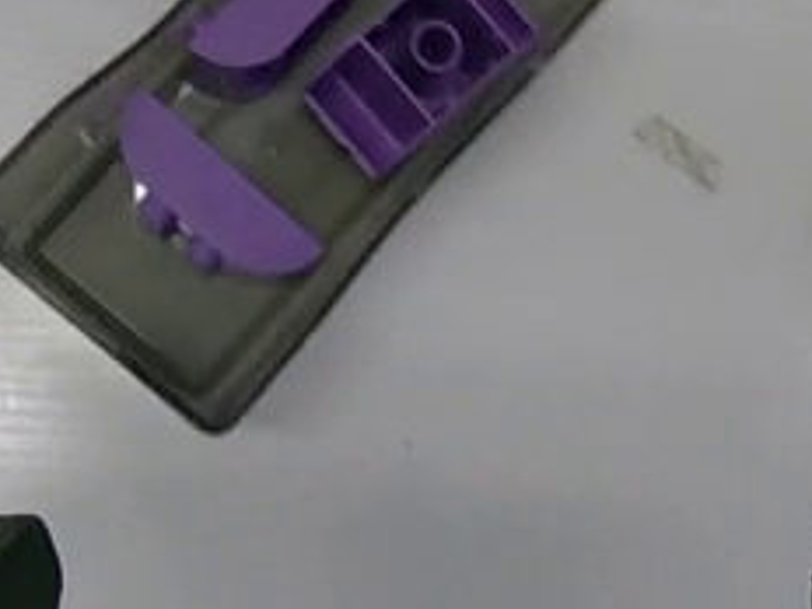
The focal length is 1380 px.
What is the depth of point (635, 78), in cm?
41.7
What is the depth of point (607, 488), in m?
0.41
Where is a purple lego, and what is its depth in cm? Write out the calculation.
Pixel: (456, 29)
Opposite edges: (379, 19), (460, 110)
Span in the image = √((460 − 379)² + (110 − 19)²) = 122 px
True span ≈ 3.2 cm
Distance from the camera = focal length × true span / span in the image = 1380 × 3.2 / 122 = 36.2 cm
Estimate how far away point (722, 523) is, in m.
0.42
